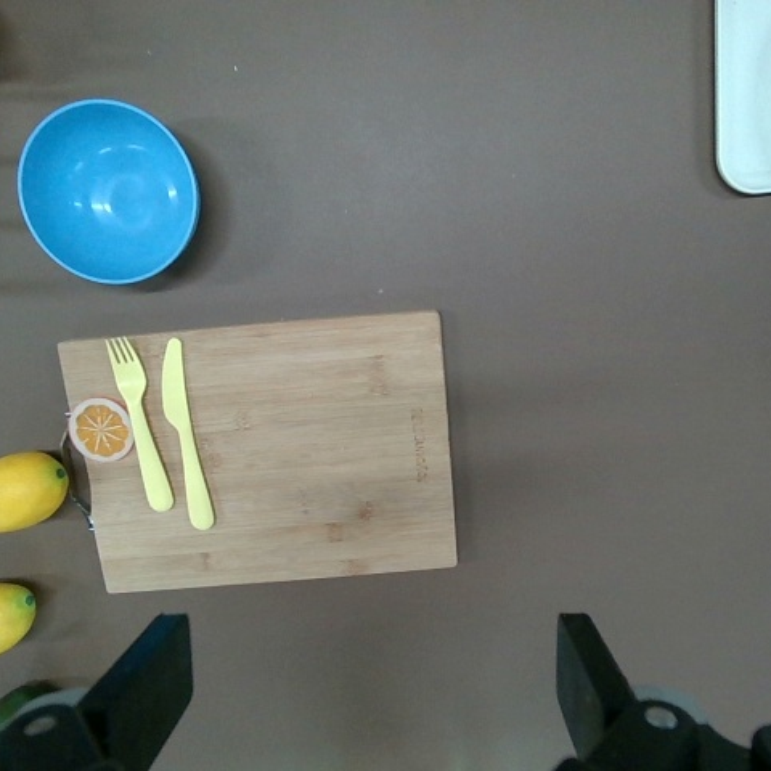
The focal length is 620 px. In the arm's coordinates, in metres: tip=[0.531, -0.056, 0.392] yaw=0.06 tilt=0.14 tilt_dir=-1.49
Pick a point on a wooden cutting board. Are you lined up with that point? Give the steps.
Wooden cutting board: at (322, 418)
Spot straight below the gripper: (400, 361)
Offset right in the picture ≈ -0.070 m
Offset up in the picture ≈ -0.049 m
Picture right, in the arm's axes = (cos(yaw), sin(yaw)) = (cos(0.06), sin(0.06)) = (0.998, 0.060)
Picture up, in the arm's axes = (-sin(yaw), cos(yaw)) = (-0.060, 0.998)
Move = offset right · picture right + offset up · picture up = -0.070 · (0.998, 0.060) + (-0.049) · (-0.060, 0.998) = (-0.067, -0.053) m
New position = tip + move = (0.531, -0.056) + (-0.067, -0.053) = (0.464, -0.109) m
Length of the move = √((-0.067)² + (-0.053)²) = 0.085 m
Lined up (within 0.02 m)? 0.085 ≥ 0.02, so no
